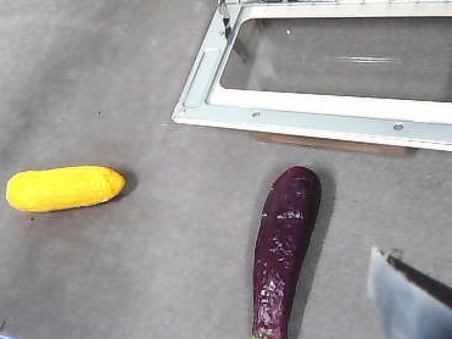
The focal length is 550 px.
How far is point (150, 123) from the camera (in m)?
0.590
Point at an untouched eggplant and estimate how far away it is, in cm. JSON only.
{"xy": [283, 248], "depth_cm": 43.7}
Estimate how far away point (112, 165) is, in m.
0.583
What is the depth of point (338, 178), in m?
0.481
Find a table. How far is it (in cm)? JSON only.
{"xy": [34, 28], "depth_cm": 73.8}
